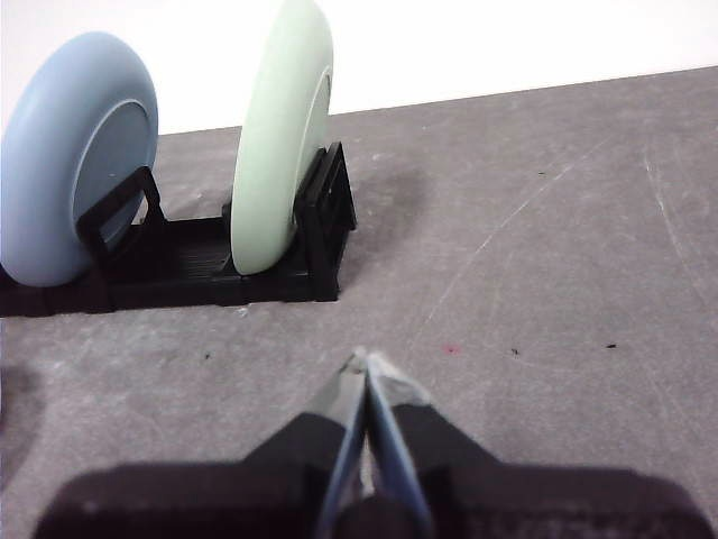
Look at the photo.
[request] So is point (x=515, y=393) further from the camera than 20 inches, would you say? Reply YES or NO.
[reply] NO
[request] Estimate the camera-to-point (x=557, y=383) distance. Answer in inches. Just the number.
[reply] 10.7
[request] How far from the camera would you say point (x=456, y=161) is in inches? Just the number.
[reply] 21.4
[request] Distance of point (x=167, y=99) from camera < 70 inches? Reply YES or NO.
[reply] YES
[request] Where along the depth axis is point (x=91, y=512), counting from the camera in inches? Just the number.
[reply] 2.0
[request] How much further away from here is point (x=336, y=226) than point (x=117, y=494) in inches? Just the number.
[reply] 13.4
